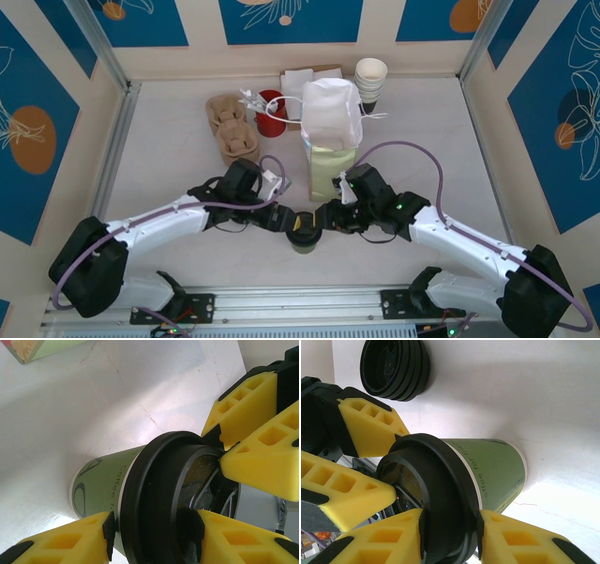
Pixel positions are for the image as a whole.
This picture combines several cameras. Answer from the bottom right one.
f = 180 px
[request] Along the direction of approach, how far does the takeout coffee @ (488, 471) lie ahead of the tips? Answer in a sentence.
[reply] Along the gripper's pointing direction, the takeout coffee @ (488, 471) lies ahead of the fingertips by 2.8 centimeters.
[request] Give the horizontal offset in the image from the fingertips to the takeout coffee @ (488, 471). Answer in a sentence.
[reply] In the left-right direction, the takeout coffee @ (488, 471) is displaced from the claw by 2.2 centimeters right.
